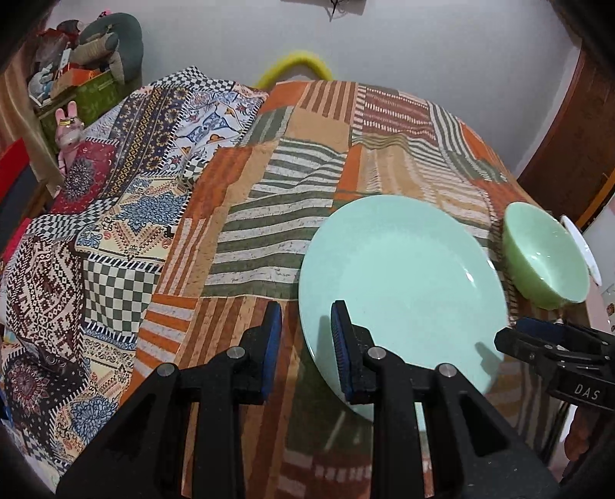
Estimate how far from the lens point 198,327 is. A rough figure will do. About 19 cm
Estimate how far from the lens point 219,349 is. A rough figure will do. About 16 cm
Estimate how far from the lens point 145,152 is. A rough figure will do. About 43 cm
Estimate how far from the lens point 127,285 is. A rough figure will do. About 25 cm
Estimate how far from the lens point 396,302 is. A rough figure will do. About 15 cm
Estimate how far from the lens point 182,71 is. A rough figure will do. About 45 cm
